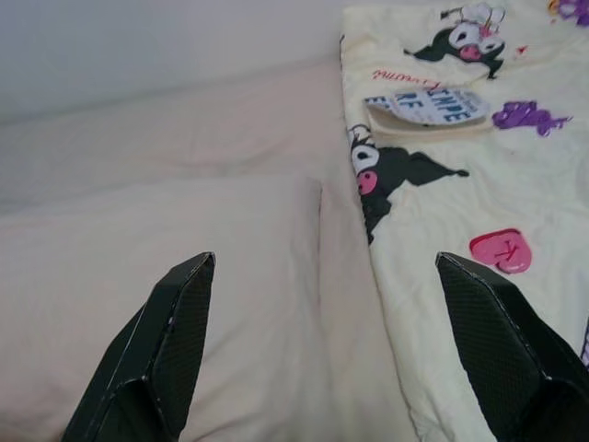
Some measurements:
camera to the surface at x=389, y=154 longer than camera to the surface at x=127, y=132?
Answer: Nope
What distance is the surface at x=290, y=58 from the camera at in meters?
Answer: 0.929
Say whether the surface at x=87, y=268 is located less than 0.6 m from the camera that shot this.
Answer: Yep
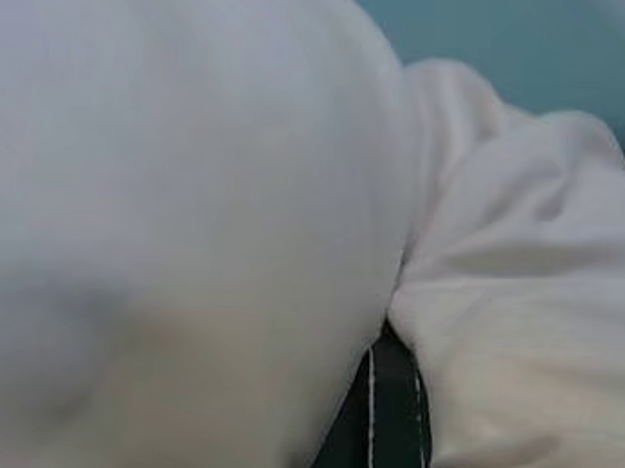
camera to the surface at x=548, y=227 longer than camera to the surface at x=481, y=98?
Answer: Nope
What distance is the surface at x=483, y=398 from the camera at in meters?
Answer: 0.078
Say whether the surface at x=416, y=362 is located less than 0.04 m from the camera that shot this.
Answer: Nope
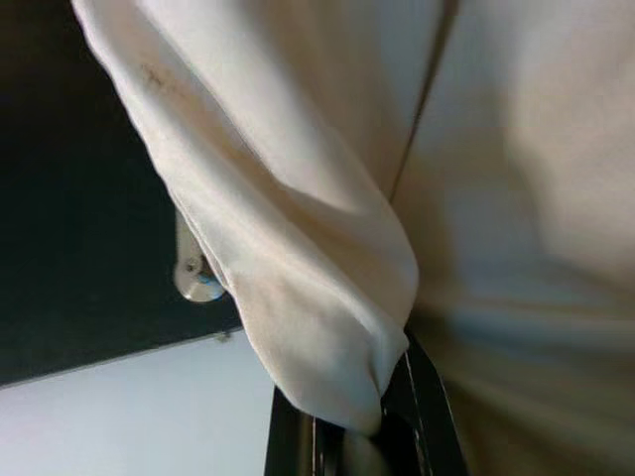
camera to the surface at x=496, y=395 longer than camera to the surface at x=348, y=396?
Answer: Yep
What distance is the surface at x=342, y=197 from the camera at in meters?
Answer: 0.068
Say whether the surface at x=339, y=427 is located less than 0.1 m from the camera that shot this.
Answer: Yep
